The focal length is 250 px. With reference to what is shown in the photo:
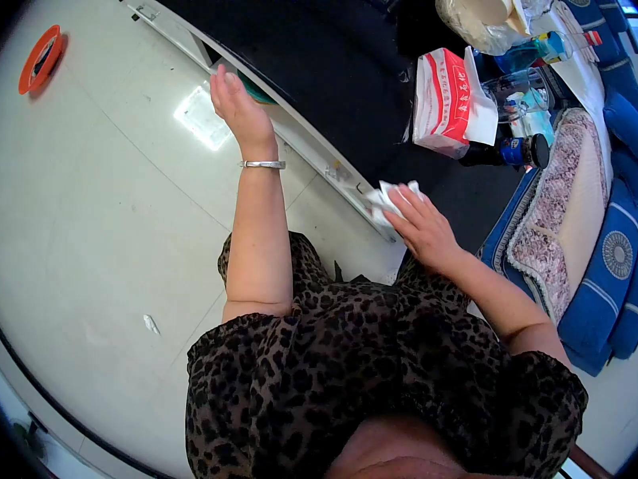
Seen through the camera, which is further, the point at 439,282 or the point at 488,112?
the point at 439,282

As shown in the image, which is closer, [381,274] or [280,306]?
[280,306]

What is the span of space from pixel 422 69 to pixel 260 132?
28.2 centimetres

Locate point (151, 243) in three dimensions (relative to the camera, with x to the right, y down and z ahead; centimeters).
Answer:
(-55.7, 2.0, 67.3)

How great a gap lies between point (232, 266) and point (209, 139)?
0.512m

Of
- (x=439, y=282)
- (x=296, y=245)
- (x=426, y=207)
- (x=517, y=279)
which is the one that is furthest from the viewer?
(x=517, y=279)

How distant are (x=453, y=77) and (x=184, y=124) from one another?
74.0 centimetres

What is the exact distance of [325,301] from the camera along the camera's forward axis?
324 millimetres

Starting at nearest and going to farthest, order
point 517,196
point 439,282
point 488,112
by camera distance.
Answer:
point 488,112 < point 439,282 < point 517,196

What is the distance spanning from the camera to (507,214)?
774mm

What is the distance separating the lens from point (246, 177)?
29.0cm

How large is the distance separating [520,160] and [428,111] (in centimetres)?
21.0

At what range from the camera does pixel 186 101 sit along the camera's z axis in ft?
2.007

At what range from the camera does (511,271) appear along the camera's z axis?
63.0cm

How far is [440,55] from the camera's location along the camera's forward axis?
25.5 centimetres

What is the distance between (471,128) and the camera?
26.0cm

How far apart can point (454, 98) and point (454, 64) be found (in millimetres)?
55

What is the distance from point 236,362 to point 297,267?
233 mm

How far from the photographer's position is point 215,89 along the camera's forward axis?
266 mm

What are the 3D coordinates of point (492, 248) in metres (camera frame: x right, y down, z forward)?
(0.655, 0.044, 0.763)

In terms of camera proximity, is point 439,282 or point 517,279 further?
point 517,279

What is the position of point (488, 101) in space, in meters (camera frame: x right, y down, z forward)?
(0.227, -0.183, 0.231)

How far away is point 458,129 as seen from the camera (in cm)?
27.1
